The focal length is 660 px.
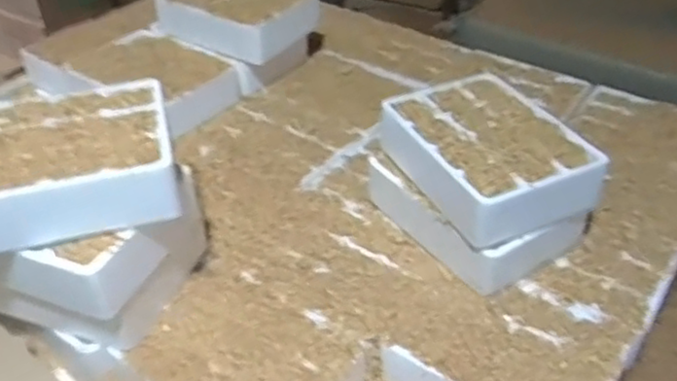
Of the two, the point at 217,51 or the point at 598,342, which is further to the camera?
the point at 217,51

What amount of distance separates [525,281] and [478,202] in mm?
164

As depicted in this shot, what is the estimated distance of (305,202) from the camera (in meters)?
0.944

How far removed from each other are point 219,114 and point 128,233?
19.45 inches

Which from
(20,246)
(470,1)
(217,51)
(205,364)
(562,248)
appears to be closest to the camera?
(20,246)

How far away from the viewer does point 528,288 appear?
0.818m

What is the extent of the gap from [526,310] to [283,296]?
0.295 m

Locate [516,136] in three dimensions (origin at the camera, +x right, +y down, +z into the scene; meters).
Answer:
(0.218, -0.066, 0.805)

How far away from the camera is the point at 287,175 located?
3.249 feet

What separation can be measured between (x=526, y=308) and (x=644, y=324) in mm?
135

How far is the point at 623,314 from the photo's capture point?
783 millimetres

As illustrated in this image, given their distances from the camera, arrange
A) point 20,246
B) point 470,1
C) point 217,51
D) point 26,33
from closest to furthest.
point 20,246, point 217,51, point 26,33, point 470,1

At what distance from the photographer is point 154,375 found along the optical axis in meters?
0.711

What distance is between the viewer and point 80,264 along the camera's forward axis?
642mm

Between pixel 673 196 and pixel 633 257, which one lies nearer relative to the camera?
pixel 633 257

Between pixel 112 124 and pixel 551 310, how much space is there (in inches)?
21.63

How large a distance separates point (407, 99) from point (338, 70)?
0.377 meters

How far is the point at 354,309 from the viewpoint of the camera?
776mm

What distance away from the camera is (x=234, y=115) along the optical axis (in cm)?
112.9

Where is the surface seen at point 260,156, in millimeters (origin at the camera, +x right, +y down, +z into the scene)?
(-122, -52, 1021)

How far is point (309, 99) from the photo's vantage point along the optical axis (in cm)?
116.0

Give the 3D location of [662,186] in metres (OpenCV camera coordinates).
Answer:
(0.481, -0.006, 0.975)

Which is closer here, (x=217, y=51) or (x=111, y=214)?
(x=111, y=214)
